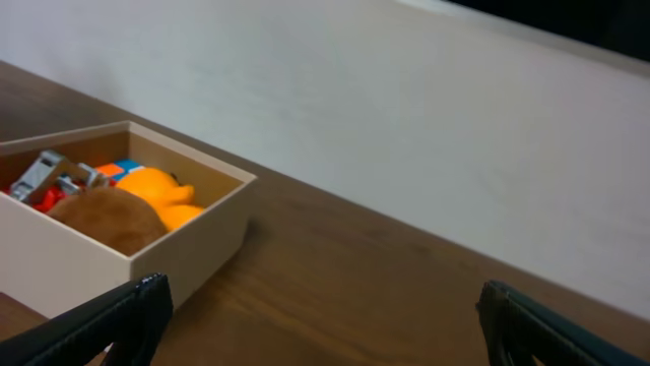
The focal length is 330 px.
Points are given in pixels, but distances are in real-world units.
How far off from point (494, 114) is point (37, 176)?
1.988 ft

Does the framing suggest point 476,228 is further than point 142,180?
Yes

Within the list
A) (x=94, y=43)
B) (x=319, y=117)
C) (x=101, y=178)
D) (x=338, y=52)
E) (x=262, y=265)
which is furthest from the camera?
(x=94, y=43)

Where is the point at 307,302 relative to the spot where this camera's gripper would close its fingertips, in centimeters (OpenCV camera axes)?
(-1.7, 10.3, 28.1)

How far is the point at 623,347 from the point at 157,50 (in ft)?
3.08

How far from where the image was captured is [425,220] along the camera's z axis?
0.64m

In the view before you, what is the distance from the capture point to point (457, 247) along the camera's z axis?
0.62 meters

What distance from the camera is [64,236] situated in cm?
22.4

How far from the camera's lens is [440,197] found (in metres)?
0.61

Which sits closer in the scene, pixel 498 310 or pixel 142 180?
pixel 498 310

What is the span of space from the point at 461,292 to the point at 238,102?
0.51 m

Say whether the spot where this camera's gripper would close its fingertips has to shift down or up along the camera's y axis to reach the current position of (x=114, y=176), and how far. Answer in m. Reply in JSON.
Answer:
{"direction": "up", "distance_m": 0.041}

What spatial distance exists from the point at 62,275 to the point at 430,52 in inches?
21.55

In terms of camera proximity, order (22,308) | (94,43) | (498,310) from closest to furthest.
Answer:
(498,310)
(22,308)
(94,43)

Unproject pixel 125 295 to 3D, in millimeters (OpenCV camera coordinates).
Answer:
(-49, 28, 81)

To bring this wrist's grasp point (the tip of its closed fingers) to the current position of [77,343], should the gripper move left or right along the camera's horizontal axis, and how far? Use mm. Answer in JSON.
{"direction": "left", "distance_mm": 47}

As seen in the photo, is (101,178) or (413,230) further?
(413,230)

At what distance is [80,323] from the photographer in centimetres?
6.7

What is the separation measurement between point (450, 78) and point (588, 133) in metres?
0.23

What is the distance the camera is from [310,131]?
627 millimetres

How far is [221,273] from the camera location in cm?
37.4

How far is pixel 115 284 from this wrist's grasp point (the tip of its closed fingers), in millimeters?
199

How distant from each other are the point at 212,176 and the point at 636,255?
28.01 inches

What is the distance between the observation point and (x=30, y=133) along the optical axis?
509 mm

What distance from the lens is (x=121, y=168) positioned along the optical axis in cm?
40.3

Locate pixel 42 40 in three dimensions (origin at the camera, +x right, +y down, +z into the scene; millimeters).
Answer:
(-600, -303, 700)

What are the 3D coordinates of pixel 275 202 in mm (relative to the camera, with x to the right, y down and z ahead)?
(-78, 36, 557)
